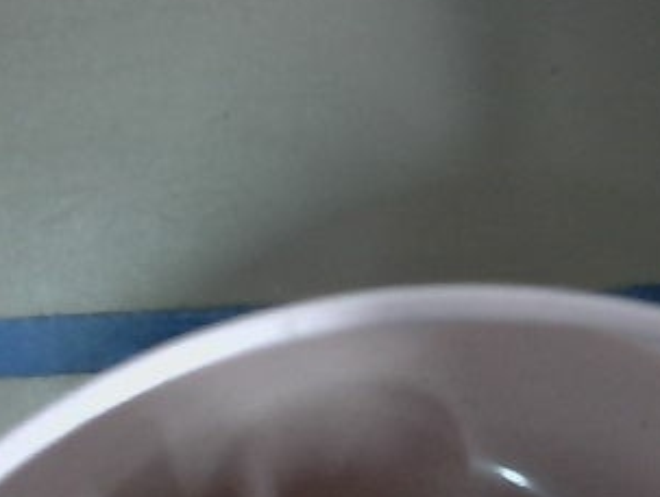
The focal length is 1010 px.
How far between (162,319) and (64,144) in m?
0.032

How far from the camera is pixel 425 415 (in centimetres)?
15.6

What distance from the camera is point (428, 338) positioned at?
151 millimetres

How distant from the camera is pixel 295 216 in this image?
16.1 cm

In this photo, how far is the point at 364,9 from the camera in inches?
6.22

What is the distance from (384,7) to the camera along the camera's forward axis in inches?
6.22

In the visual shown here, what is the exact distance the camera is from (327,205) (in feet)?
0.529

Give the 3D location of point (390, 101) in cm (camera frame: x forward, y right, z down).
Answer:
(15.9, 1.0, -2.3)

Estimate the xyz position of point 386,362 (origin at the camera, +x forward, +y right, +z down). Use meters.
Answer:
(0.153, 0.009, 0.017)

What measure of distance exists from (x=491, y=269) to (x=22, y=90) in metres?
0.079

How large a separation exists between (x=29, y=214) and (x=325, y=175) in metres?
0.048

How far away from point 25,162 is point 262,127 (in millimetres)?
38

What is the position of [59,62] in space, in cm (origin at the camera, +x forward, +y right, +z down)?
(16.0, -4.2, -2.9)

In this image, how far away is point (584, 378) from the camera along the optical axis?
152mm

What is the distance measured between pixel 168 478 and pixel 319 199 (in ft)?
0.162

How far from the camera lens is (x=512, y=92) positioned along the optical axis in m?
0.159

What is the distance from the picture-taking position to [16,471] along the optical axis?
14.7 cm

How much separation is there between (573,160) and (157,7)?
2.73 inches
